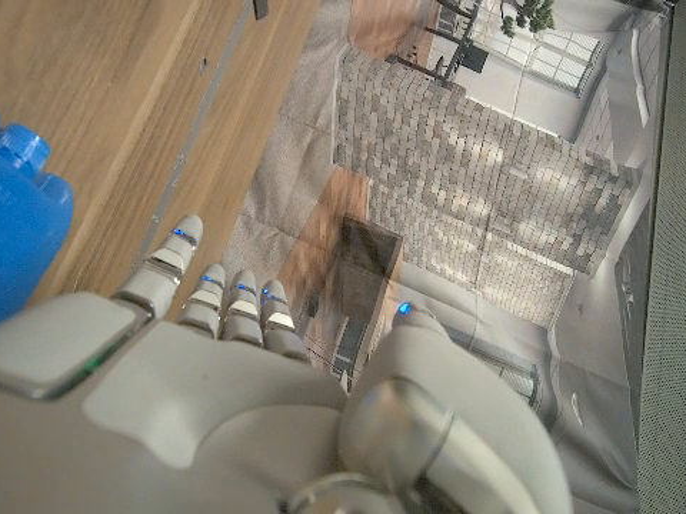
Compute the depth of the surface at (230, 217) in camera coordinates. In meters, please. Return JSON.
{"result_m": 0.526}
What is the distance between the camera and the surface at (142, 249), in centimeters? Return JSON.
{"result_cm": 28.4}
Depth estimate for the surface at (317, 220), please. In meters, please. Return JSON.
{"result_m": 0.621}
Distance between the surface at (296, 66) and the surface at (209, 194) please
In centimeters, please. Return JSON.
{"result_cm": 40.1}
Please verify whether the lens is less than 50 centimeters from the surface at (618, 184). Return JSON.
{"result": false}
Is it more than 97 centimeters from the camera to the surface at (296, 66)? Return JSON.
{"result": false}
